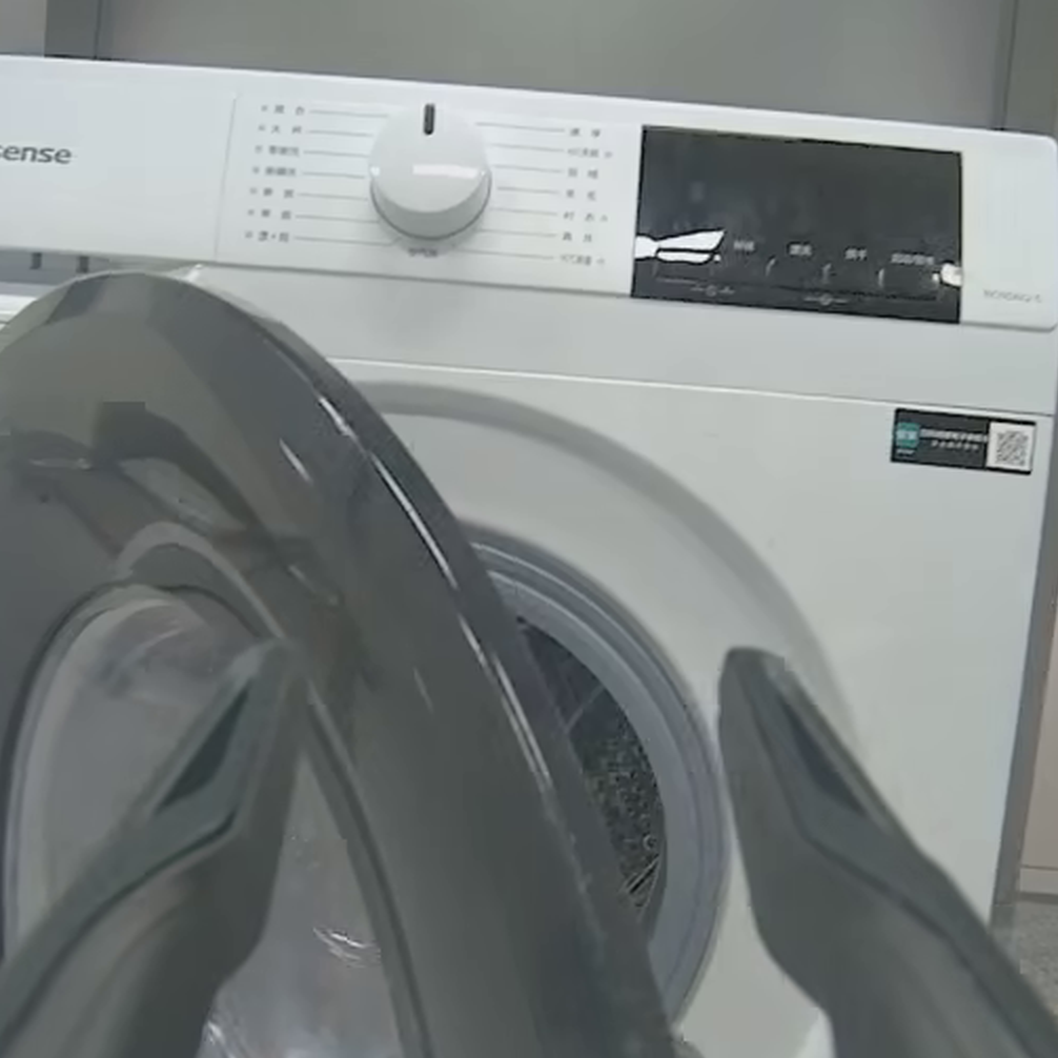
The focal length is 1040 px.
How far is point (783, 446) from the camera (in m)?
0.48
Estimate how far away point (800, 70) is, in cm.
117.2
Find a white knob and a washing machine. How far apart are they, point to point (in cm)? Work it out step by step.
White knob: at (432, 173), depth ≈ 46.7 cm
Washing machine: at (516, 394), depth ≈ 48.2 cm
Offset in the image plane ≈ 10.5 cm
Depth offset = 48.2 - 46.7 = 1.5 cm
Distance = sqrt(offset in the image plane^2 + depth offset^2) = sqrt(10.5^2 + 1.5^2) = 10.6 cm
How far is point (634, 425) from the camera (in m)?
0.48
